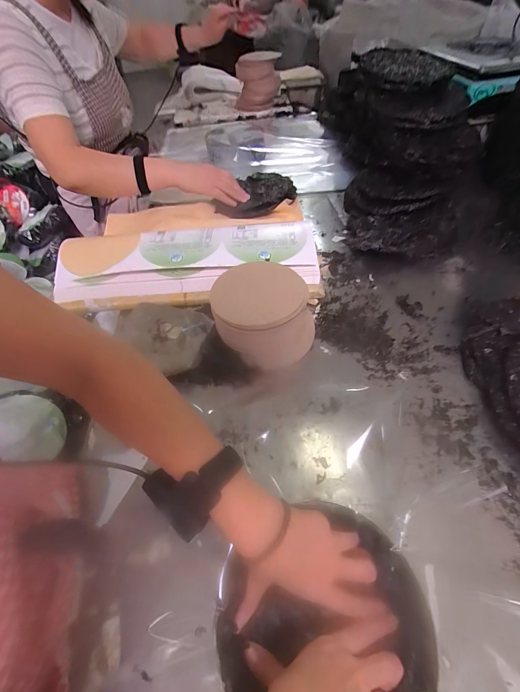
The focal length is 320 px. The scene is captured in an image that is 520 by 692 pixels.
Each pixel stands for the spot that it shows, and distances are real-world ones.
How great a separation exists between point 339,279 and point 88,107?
745mm

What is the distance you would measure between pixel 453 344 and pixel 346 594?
14.97 inches

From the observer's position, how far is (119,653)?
0.301 meters

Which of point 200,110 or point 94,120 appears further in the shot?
point 200,110

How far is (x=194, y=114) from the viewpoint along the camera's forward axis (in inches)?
47.82

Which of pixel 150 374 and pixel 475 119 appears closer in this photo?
pixel 150 374

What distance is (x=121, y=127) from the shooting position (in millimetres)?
890

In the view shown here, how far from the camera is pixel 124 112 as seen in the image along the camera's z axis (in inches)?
34.71

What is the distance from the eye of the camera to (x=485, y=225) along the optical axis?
0.678m

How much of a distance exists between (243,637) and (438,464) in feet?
0.924

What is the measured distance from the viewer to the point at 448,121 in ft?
2.058

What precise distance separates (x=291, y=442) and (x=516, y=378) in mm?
300

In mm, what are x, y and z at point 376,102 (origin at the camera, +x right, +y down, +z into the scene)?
(239, -501, 660)

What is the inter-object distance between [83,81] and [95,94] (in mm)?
34

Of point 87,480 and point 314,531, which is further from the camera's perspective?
point 87,480

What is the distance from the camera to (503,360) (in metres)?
0.441

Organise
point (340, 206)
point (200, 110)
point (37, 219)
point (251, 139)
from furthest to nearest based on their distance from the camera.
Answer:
point (200, 110)
point (37, 219)
point (251, 139)
point (340, 206)

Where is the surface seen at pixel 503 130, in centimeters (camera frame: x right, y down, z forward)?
(55.5, -49.3, 73.5)

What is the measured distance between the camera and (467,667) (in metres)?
0.281

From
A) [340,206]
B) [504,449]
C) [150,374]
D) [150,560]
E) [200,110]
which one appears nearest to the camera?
[150,374]

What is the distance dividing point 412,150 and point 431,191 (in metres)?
0.086

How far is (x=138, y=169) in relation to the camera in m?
0.696

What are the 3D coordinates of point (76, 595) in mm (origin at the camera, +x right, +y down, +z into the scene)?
(-178, 243, 313)
